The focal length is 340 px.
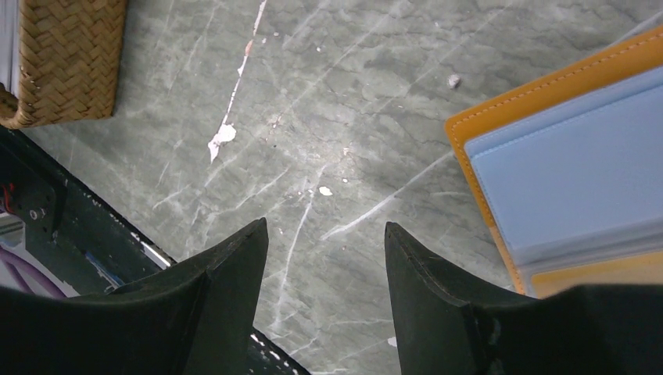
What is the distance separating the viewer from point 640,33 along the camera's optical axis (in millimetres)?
135

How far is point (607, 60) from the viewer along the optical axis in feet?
0.415

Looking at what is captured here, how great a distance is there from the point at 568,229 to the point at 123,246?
1.112 feet

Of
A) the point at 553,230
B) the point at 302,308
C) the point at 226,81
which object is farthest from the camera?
the point at 302,308

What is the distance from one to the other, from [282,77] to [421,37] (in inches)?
3.24

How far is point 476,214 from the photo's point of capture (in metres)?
0.177

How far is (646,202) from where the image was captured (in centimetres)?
13.9

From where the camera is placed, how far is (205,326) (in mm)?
80

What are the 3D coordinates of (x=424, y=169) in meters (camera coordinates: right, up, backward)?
(0.046, 0.009, -0.182)

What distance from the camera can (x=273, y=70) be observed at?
0.204 m

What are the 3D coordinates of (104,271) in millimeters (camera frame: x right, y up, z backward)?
(-226, -83, -325)

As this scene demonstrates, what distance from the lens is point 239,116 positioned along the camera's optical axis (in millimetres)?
221

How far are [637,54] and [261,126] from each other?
18.4cm

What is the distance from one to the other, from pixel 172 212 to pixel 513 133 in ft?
0.810

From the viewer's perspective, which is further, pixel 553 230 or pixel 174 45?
pixel 174 45

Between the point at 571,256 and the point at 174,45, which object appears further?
the point at 174,45

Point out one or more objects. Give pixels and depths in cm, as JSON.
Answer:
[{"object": "orange card holder", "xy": [477, 133], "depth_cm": 15.0}]

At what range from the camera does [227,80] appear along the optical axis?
21.8 cm
